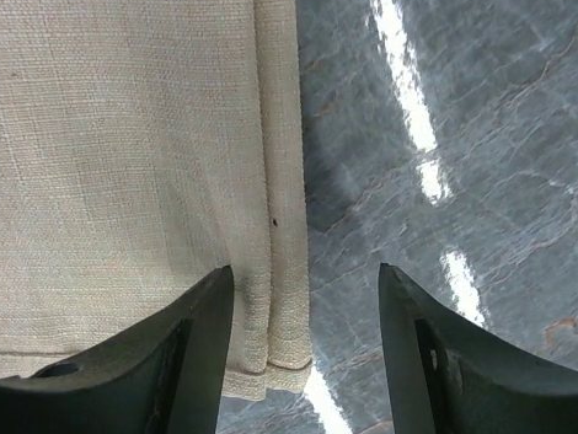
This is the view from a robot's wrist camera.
### How far is the spot at <523, 291> to the spot at <357, 335> (centimetres)? Reply in plain English.
The real-world distance between the spot at <523, 291> and the spot at <357, 335> is approximately 6.6 cm.

### What's the depth of the spot at <523, 291> in this frame (centimetres)? Reply in plain English.
The spot at <523, 291> lies at roughly 18.0 cm from the camera.

### Taking 8.1 cm as the threshold, is the spot at <256, 247> beyond it from the camera? Yes or no?
Yes

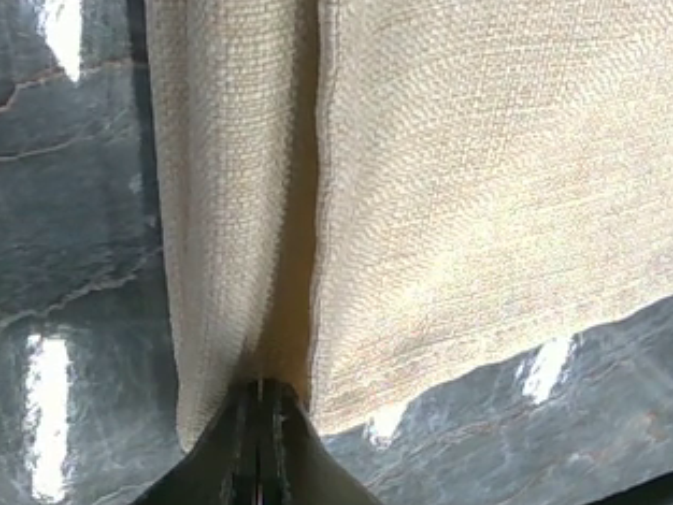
### How far is the spot at <304, 256> to the spot at <24, 261> (centimetres)? Reply in plain English.
The real-world distance between the spot at <304, 256> and the spot at <24, 261> is approximately 4.6 cm.

### What's the depth of the spot at <325, 372> in this frame (centimetres)? Reply in plain English.
The spot at <325, 372> lies at roughly 16.3 cm from the camera.

### Taking 41 cm as the threshold, is the spot at <545, 336> beyond it from the camera? Yes or no?
No

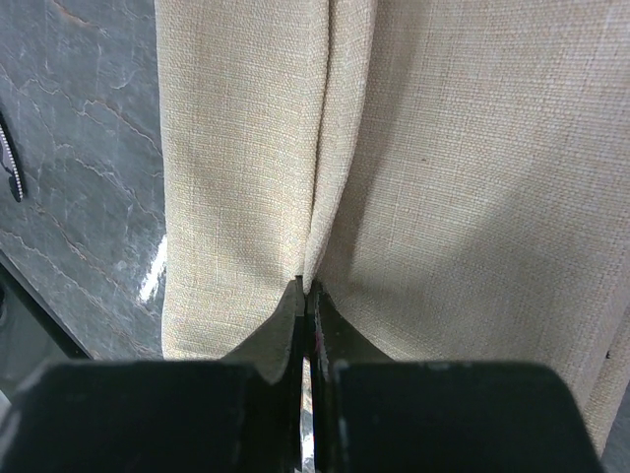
### How far is the spot at <531, 57> to the spot at <362, 340> (centimetres)? Reply in plain English.
The real-world distance between the spot at <531, 57> and the spot at <362, 340> is approximately 8.1 cm.

### What's the depth of the spot at <608, 146> in this frame (centimetres)? Reply in plain English.
The spot at <608, 146> lies at roughly 9.1 cm from the camera.

### Taking 9 cm as the threshold, is the spot at <49, 165> beyond it from the camera? Yes or no?
Yes

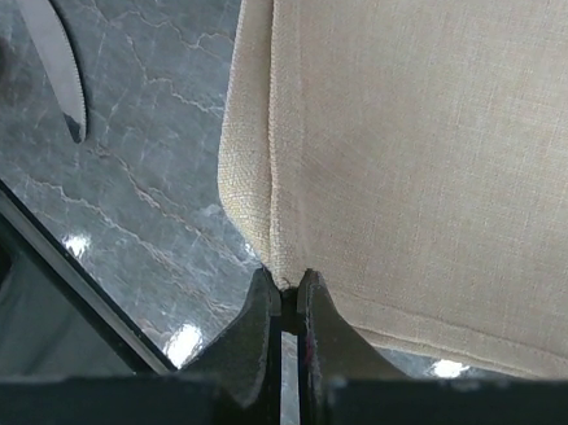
### How far is the spot at <385, 284> to the spot at <411, 51> (centimetres)? Reply in plain English.
The real-world distance between the spot at <385, 284> and the spot at <411, 51> is approximately 9.6 cm.

### What's the depth of the spot at <320, 305> in this frame (centimetres)? Reply in plain English.
The spot at <320, 305> lies at roughly 11.3 cm from the camera.

### Taking 46 cm as the threshold, is the spot at <42, 241> beyond it from the camera? Yes or no?
No

